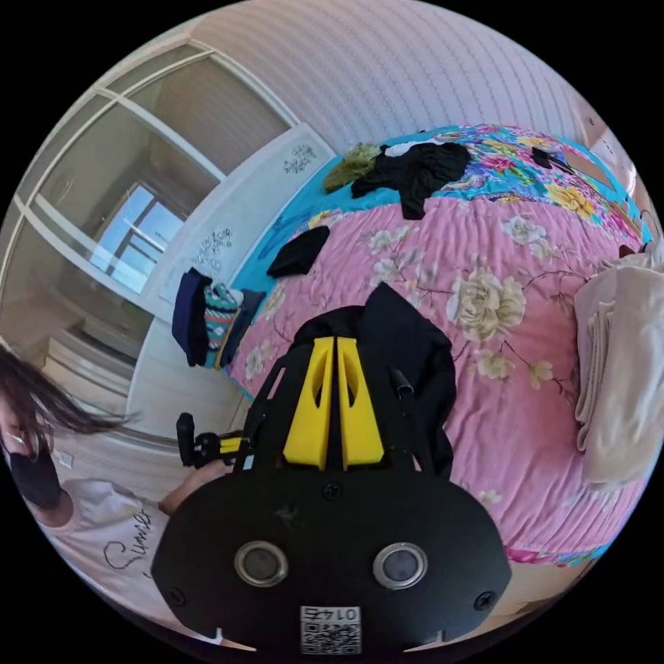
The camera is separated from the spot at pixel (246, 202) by 1.182 m.
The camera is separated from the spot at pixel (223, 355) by 0.913 m.
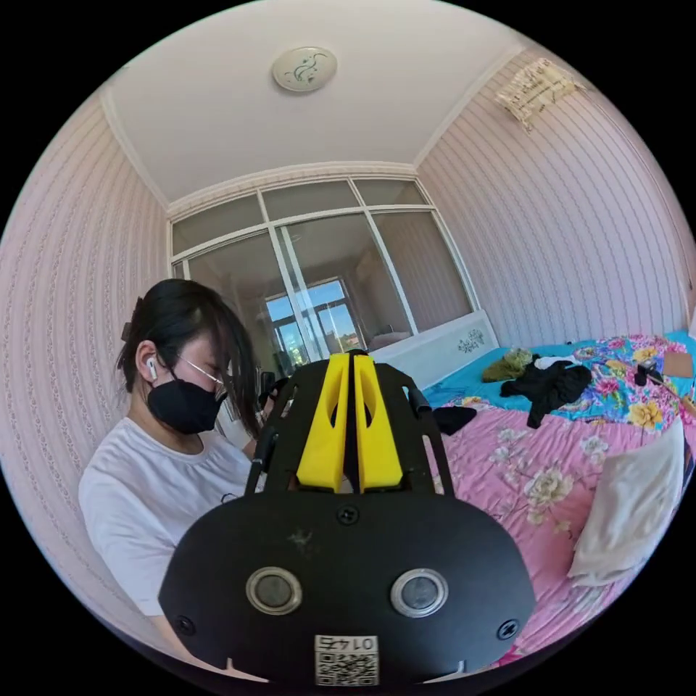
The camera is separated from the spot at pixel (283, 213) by 1.765 m.
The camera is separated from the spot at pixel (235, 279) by 1.734 m.
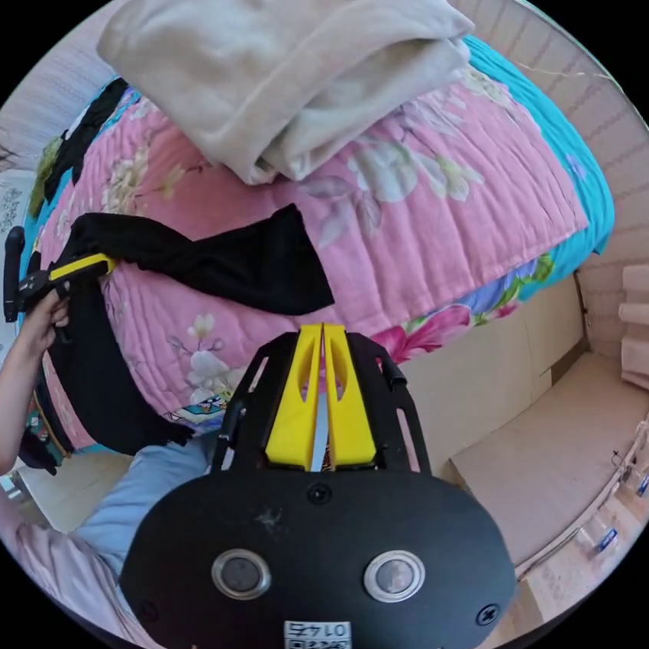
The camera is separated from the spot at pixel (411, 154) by 0.222 m.
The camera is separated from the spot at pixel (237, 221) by 0.252 m.
